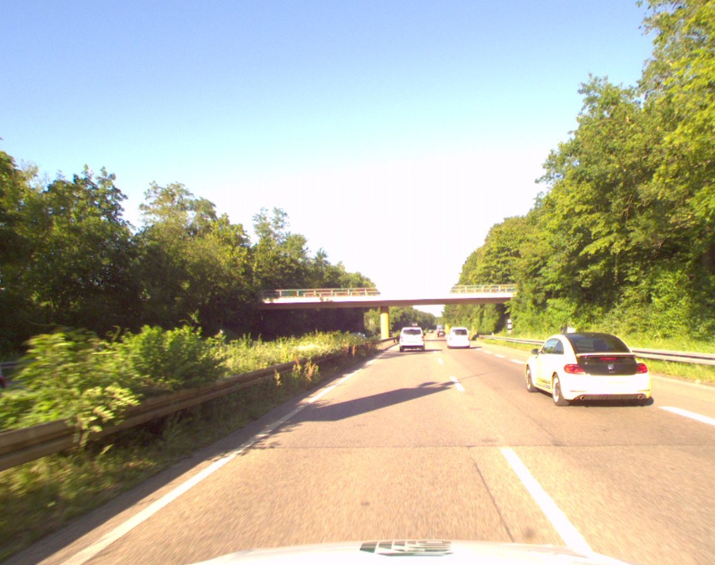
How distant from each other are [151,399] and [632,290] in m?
27.6

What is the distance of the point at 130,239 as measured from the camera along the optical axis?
34.9 m

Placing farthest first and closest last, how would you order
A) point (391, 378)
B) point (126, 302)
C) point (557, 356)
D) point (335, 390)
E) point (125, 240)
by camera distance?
1. point (126, 302)
2. point (125, 240)
3. point (391, 378)
4. point (335, 390)
5. point (557, 356)

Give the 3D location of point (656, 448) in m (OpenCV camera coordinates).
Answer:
(3.74, 2.05, 6.54)

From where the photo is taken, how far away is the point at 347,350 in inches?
946

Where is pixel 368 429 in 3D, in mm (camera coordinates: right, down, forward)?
(199, 2255, 8438)

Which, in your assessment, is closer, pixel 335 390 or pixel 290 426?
pixel 290 426

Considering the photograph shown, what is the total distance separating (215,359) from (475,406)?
16.4ft

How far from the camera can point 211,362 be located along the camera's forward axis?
347 inches

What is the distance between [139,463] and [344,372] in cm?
1426

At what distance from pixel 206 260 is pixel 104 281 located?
33.5ft

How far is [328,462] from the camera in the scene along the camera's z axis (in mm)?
6392

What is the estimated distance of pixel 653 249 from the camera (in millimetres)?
27124

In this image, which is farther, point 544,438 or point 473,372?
point 473,372

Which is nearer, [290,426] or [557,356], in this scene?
[290,426]

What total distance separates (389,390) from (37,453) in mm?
9622

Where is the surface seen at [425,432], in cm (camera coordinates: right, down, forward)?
(103, 221, 807)

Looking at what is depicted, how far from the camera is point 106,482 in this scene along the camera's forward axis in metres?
5.57

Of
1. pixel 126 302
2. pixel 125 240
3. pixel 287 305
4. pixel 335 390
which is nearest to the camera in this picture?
pixel 335 390

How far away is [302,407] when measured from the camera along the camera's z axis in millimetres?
11126

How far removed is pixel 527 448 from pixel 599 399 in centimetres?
355

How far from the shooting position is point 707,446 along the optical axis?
6652 millimetres

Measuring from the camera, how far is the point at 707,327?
67.0 ft
